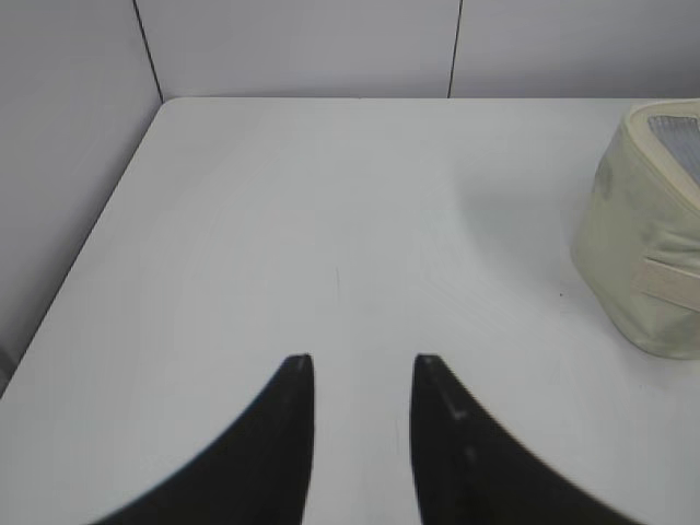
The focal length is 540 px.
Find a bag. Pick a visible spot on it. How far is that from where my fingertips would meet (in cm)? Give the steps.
Where the fingertips would meet: at (363, 392), depth ≈ 12.0 cm
Bag: at (648, 230), depth ≈ 37.2 cm
Ahead = object depth - fingertip depth = 37.2 - 12.0 = 25.2 cm
Right of the fingertips ≈ 20.0 cm
Down from the fingertips ≈ -4.4 cm
Straight-line distance = sqrt(ahead^2 + right^2 + down^2) = sqrt(25.2^2 + 20.0^2 + (-4.4)^2) = 32.5 cm
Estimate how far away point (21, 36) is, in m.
0.449
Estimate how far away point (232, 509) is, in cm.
6.4
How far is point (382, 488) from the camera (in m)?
0.356
